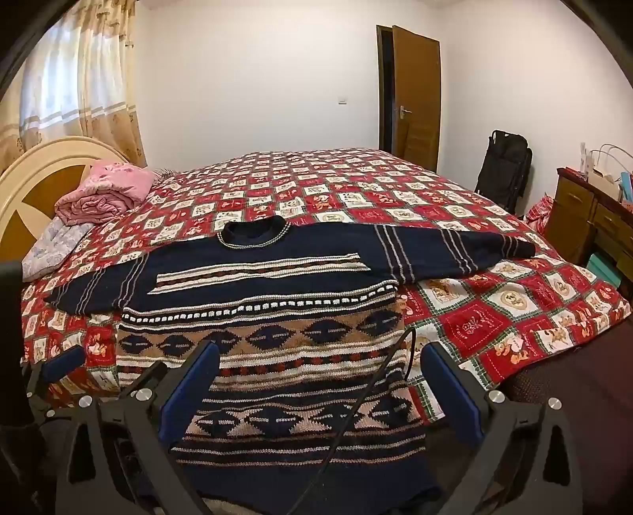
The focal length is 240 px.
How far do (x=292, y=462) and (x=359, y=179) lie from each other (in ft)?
2.964

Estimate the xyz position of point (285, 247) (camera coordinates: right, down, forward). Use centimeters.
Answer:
(-6.0, -1.9, 47.1)

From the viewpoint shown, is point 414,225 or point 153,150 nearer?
point 414,225

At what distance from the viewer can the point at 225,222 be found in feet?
2.066

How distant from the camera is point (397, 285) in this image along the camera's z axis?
0.391m

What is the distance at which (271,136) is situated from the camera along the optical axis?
2.178m

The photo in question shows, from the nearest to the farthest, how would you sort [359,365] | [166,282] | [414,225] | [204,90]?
[359,365] < [166,282] < [414,225] < [204,90]

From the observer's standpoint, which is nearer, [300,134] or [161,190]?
[161,190]

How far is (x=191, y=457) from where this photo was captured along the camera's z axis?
18.9cm

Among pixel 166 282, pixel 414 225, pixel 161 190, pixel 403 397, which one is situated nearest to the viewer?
pixel 403 397

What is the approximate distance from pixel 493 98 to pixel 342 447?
2.904m

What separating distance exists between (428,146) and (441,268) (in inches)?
105.54

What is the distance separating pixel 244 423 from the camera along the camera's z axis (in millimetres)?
222

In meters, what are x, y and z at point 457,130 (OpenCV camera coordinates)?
(1.669, -1.553, 2.277)

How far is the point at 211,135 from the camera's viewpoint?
1.947m

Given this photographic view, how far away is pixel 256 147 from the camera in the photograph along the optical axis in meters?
2.170

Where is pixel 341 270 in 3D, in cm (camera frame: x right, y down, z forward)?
(4.2, 2.2, 40.3)

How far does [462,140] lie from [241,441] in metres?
3.152

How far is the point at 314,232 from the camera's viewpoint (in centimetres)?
49.8

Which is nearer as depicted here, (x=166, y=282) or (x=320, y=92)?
(x=166, y=282)

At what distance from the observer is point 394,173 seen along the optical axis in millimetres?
994

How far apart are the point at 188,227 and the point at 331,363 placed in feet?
1.817

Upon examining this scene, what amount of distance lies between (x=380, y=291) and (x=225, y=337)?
23.8 centimetres
